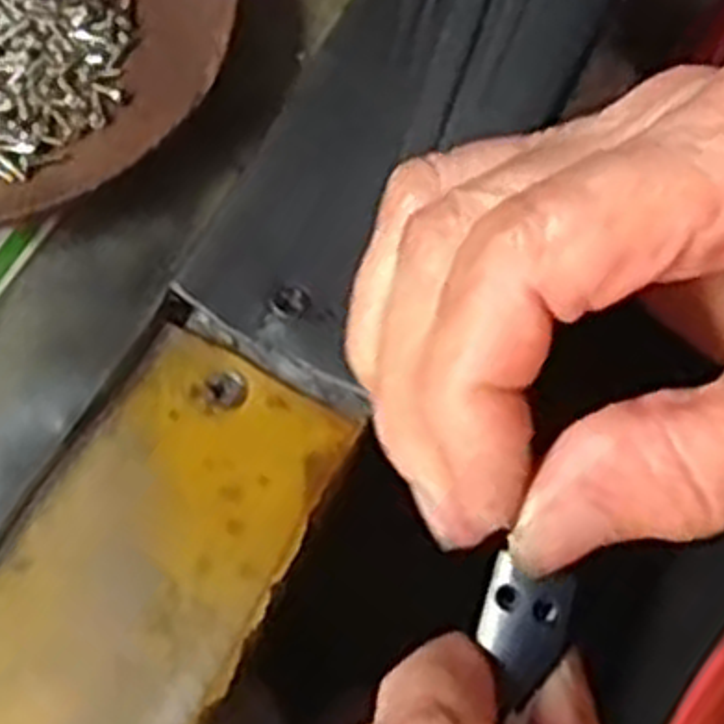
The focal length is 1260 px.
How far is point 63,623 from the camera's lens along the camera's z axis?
0.774ft

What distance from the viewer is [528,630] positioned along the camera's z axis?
0.215 metres

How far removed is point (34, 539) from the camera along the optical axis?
240 millimetres

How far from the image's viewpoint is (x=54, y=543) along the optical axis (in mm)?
241

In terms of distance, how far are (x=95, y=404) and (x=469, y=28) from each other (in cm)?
11.6

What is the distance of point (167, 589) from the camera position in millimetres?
241

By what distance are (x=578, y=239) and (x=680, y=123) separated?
0.078ft

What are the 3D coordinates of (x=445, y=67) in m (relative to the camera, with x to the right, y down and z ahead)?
(0.018, -0.064, 0.273)

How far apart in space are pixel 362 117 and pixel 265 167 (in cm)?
2.4

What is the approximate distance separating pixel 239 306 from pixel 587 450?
82 millimetres

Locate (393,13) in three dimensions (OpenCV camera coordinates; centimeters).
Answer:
(0.7, -7.6, 27.1)

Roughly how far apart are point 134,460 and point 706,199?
0.122m

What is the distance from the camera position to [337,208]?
0.258 meters

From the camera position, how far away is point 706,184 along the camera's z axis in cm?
18.1

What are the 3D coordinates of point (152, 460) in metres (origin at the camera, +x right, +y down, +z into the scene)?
(-0.041, 0.019, 0.249)

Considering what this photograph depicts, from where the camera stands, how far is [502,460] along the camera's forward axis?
19.2 centimetres

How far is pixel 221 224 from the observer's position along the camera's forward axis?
0.253 metres

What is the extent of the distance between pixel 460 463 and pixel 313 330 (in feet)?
0.213
